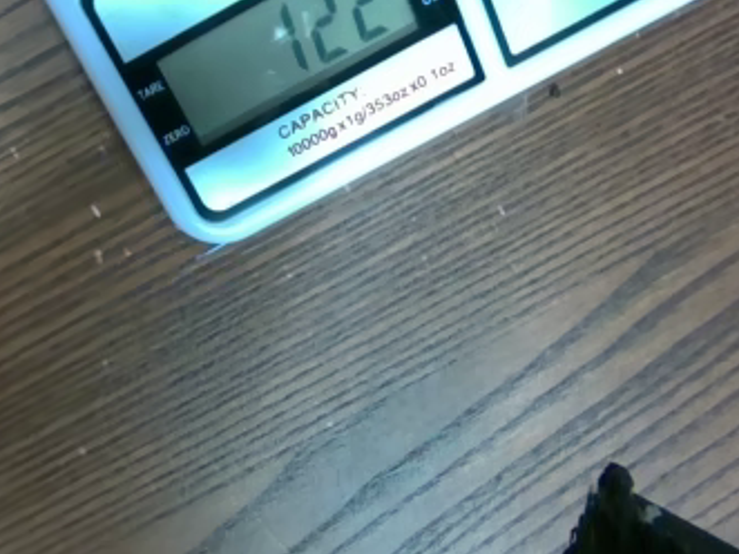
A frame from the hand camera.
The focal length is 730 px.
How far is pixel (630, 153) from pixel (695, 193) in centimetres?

Approx. 2 cm

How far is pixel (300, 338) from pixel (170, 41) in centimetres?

Approx. 8 cm

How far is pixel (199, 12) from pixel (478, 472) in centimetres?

Approx. 14 cm

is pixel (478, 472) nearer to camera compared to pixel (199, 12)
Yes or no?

No

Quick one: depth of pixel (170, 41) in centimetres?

Approx. 14 cm

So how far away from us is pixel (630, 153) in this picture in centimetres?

Approx. 19 cm

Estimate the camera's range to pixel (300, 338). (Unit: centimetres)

Approx. 18 cm

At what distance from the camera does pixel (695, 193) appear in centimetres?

Approx. 20 cm

